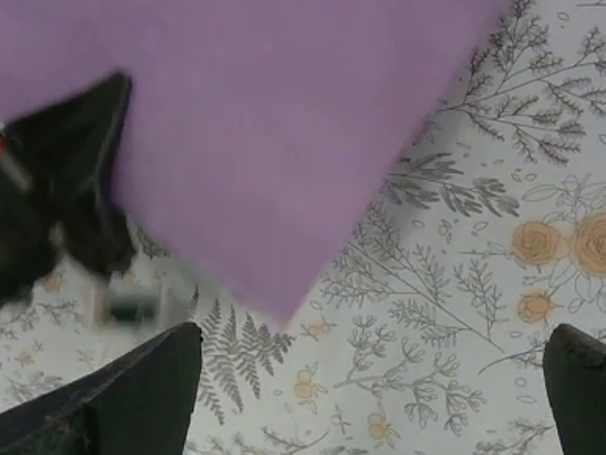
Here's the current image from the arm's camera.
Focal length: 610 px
Q: Which is the more distant of the spot at (x=119, y=38) and the spot at (x=586, y=213)?
a: the spot at (x=586, y=213)
b: the spot at (x=119, y=38)
A: b
Q: Tell me the distance from the viewpoint to the spot at (x=142, y=119).
a: 42.0 cm
b: 60.8 cm
A: a
Q: What's the camera's distance to the spot at (x=469, y=372)?
a: 37.6 cm
b: 175.8 cm
c: 81.4 cm
A: a
Q: Tell me if the spot at (x=594, y=169) is farther away than the paper at (x=225, y=61).
a: No
b: Yes
A: a
